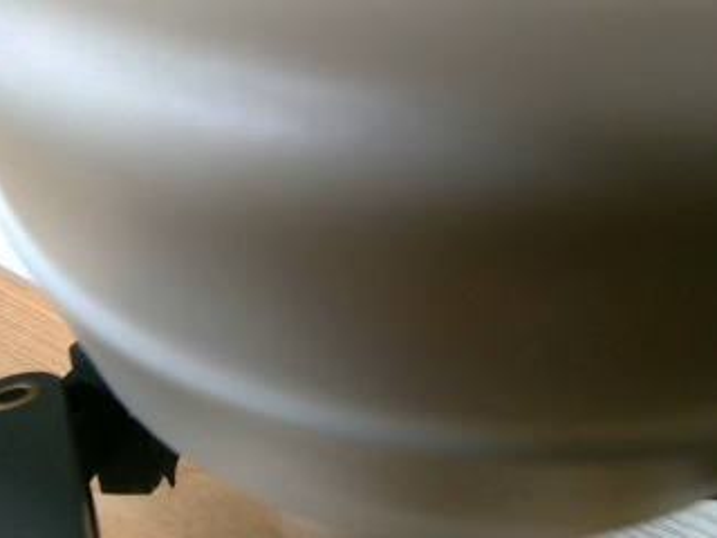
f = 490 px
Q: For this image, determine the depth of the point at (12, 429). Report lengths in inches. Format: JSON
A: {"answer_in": 2.3}
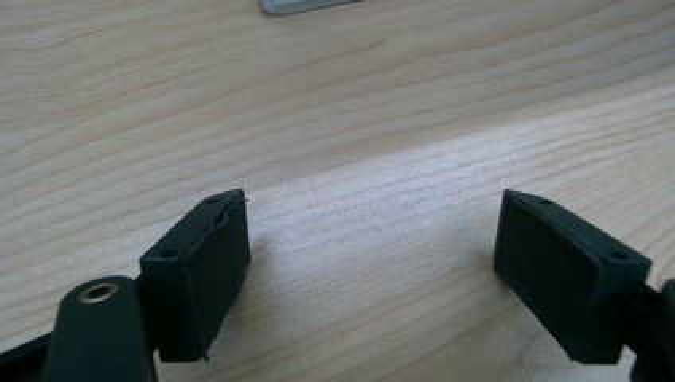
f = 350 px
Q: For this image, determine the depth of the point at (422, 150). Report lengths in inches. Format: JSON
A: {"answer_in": 4.9}
